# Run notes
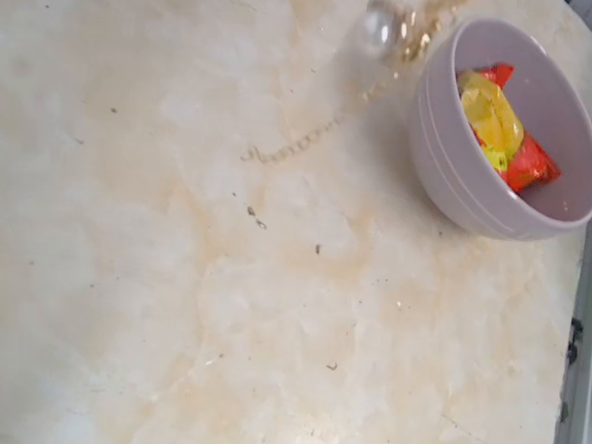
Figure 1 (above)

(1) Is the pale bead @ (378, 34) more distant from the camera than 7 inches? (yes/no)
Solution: Yes
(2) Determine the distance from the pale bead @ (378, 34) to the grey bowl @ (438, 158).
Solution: 4.3 inches
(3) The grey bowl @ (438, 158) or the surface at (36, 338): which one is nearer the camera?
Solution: The surface at (36, 338)
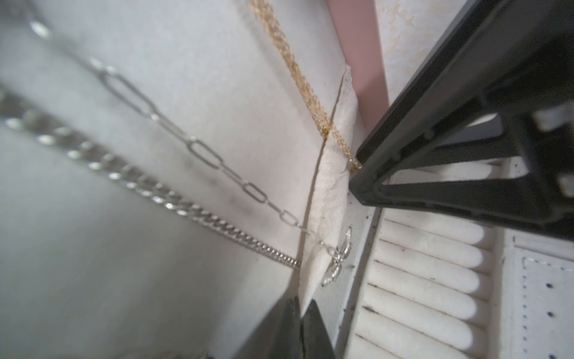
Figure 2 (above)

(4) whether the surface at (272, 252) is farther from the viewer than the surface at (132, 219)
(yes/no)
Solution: Yes
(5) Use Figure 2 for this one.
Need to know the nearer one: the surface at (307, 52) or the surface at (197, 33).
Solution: The surface at (197, 33)
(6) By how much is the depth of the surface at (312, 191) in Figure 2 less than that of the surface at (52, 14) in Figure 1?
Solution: 4.8 inches
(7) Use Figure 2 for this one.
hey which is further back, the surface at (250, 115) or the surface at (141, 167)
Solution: The surface at (250, 115)
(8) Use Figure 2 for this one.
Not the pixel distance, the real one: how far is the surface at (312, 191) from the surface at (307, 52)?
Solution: 2.4 inches
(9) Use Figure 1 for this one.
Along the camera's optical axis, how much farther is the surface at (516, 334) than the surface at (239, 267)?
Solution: 3.2 inches
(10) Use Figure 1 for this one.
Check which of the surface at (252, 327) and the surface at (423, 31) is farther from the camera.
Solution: The surface at (423, 31)
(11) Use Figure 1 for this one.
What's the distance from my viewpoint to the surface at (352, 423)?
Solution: 9.4 inches
